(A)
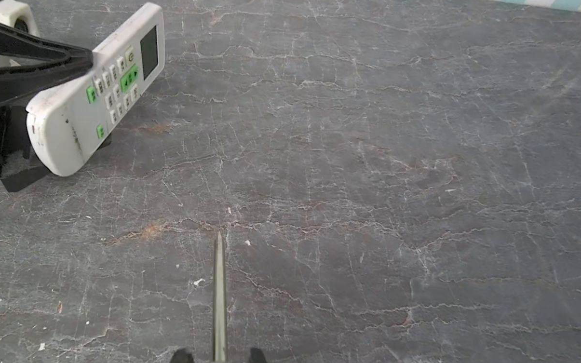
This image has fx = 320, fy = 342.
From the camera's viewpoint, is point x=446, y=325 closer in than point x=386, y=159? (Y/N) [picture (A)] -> Y
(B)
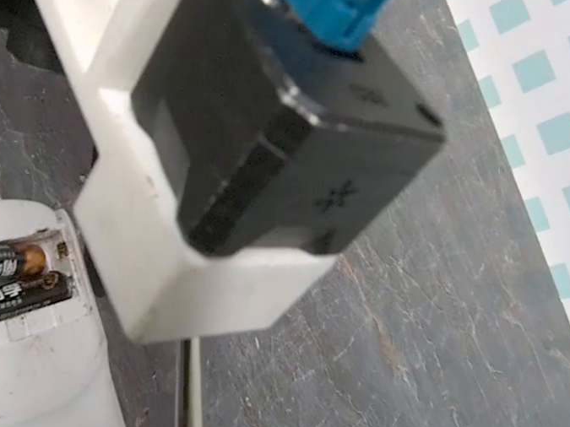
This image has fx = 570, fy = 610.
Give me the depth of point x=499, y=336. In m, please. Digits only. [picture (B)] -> 0.44
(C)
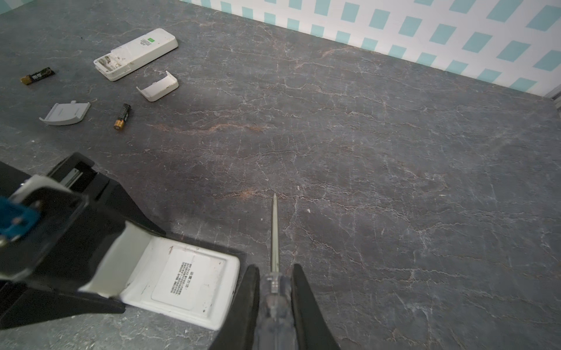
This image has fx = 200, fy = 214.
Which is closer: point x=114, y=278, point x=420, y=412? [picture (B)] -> point x=114, y=278
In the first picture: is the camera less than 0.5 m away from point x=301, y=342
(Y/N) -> Y
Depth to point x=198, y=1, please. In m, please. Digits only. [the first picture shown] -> 0.40
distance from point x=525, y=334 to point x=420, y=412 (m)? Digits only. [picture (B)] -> 0.17
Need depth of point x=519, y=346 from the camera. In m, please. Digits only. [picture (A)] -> 0.25
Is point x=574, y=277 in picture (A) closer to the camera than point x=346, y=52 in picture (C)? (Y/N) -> Y
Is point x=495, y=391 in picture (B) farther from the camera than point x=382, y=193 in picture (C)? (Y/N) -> Y
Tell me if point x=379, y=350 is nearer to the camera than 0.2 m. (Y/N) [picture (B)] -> N
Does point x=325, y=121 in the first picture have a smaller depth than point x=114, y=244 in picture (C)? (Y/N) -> N
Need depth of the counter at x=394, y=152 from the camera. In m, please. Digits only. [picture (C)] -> 0.28
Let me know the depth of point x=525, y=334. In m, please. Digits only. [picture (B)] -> 0.47
